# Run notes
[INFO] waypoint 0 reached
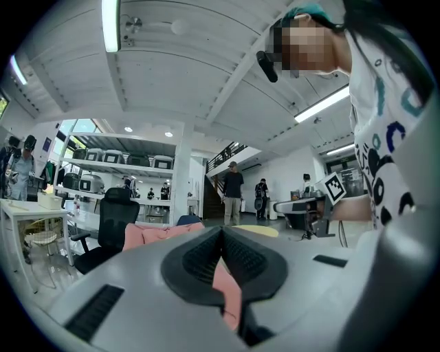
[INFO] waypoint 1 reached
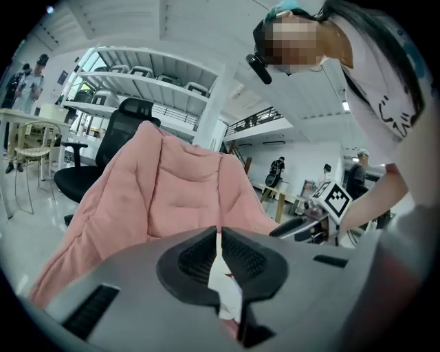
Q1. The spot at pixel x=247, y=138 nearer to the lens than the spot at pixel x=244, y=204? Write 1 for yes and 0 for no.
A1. 0

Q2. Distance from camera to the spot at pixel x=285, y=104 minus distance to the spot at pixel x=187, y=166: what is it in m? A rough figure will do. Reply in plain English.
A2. Close to 1.6 m.

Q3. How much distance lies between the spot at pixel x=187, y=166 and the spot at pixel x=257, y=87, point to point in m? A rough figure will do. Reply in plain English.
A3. The distance is about 2.5 m.

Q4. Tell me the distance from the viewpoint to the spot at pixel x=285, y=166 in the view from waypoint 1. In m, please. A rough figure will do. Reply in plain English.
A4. The depth is 3.9 m.

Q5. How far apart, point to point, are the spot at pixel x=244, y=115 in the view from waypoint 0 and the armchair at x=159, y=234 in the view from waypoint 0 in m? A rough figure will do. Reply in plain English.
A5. approx 2.6 m

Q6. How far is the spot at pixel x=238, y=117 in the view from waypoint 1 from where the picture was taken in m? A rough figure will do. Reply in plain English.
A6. Close to 7.8 m.

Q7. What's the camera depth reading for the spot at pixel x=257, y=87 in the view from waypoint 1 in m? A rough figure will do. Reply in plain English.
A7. 1.8 m.

